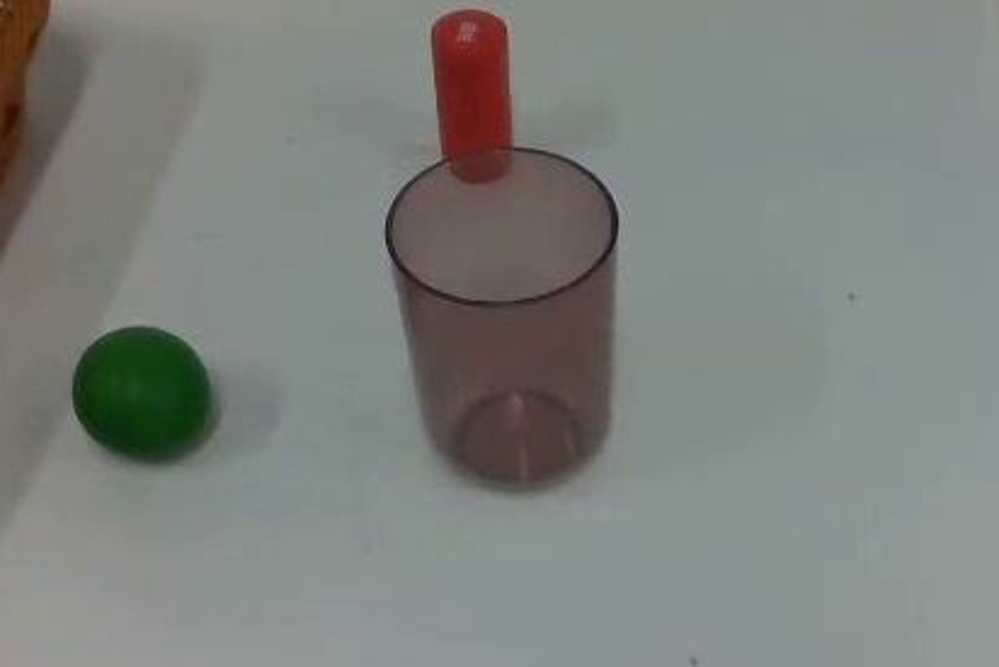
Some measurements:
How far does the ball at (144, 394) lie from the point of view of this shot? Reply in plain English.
48 centimeters or so.
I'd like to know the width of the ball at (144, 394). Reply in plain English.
Maybe 5 centimeters.
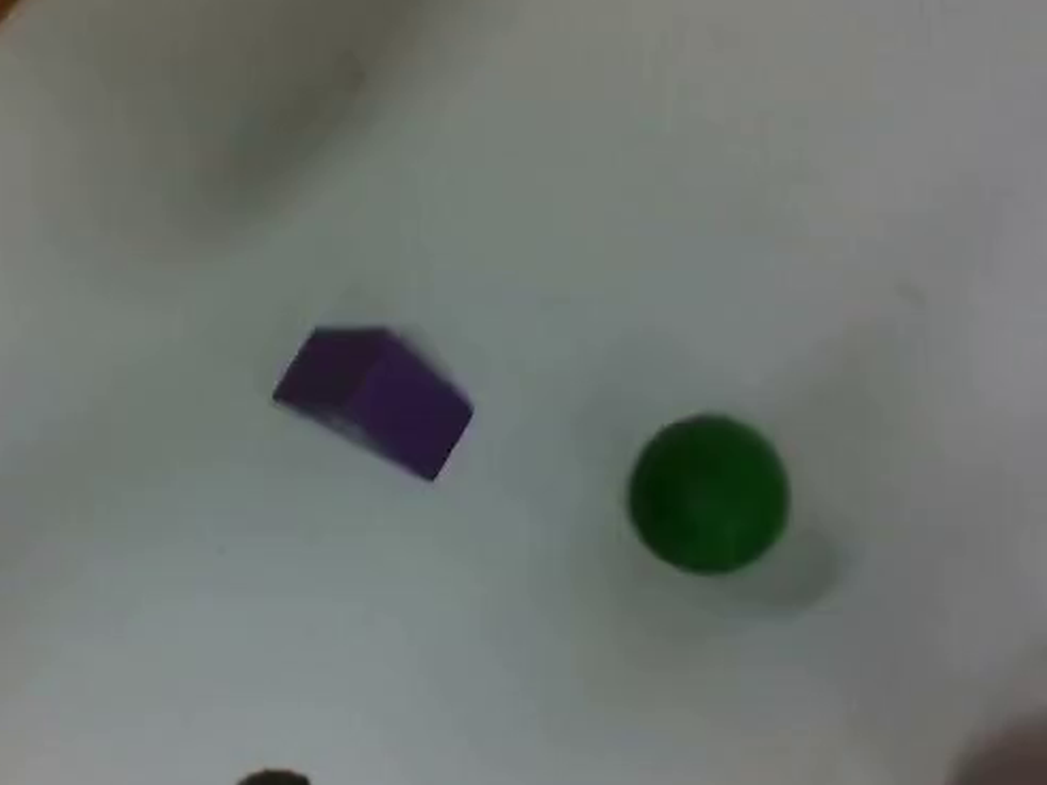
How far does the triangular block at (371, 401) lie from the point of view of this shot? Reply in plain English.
37 centimeters or so.
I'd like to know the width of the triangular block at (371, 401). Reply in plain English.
Maybe 3 centimeters.
